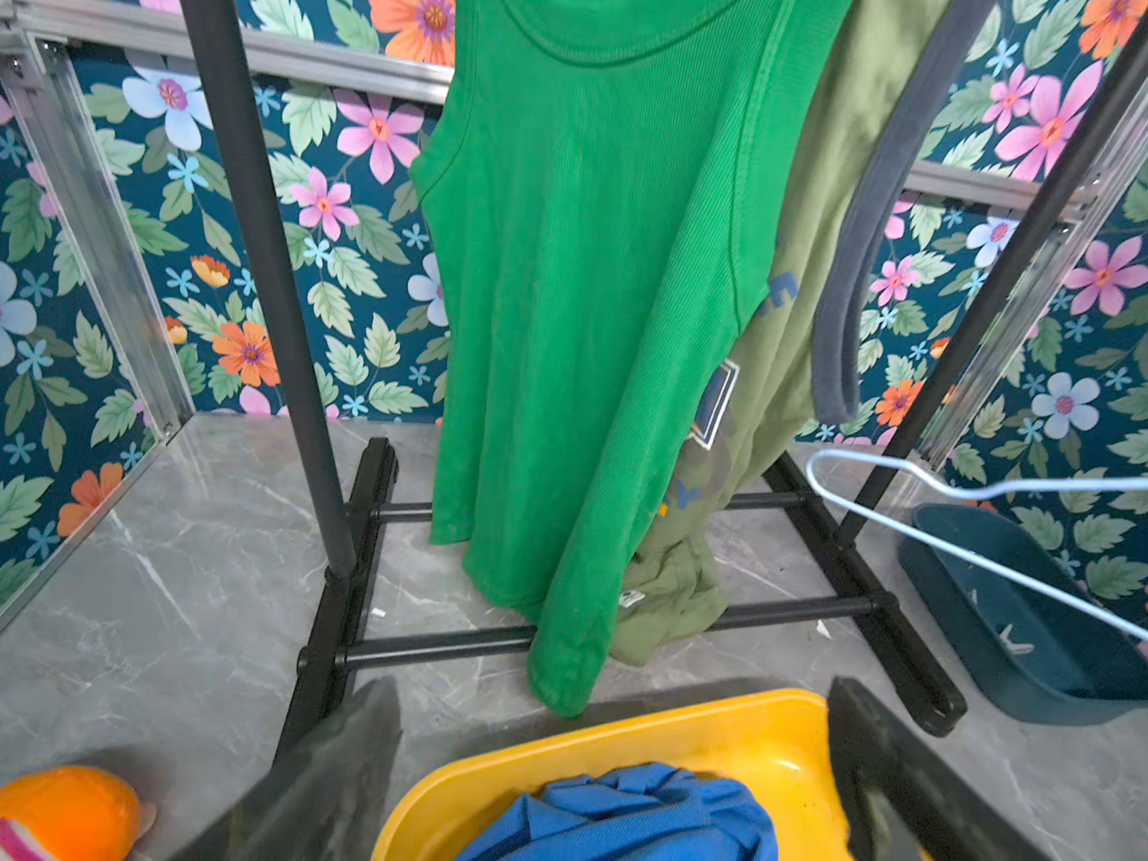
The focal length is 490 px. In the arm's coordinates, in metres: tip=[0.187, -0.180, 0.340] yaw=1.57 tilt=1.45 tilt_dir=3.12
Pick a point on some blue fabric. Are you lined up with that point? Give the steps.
Blue fabric: pixel (646, 814)
Where the gripper would land, going straight down: below the picture
Error right in the picture: about 0.068 m
Error up in the picture: about 0.081 m
Picture right, in the arm's axes = (cos(yaw), sin(yaw)) = (cos(1.57), sin(1.57)) = (0.001, 1.000)
Picture up, in the arm's axes = (-sin(yaw), cos(yaw)) = (-1.000, 0.001)
Move = error right * picture right + error up * picture up = 0.068 * (0.001, 1.000) + 0.081 * (-1.000, 0.001) = (-0.081, 0.068) m
New position = tip + move = (0.187, -0.180) + (-0.081, 0.068) = (0.106, -0.112) m
Distance to move = sqrt((-0.081)^2 + 0.068^2) = 0.106 m
Lined up (within 0.02 m)? 0.106 >= 0.02, so no
